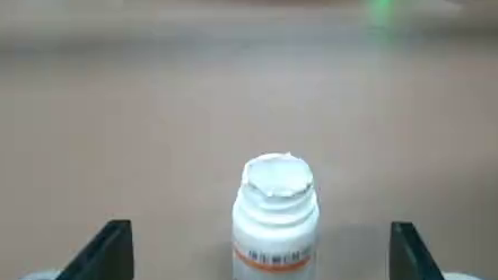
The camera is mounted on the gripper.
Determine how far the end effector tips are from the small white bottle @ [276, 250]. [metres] around 0.010 m
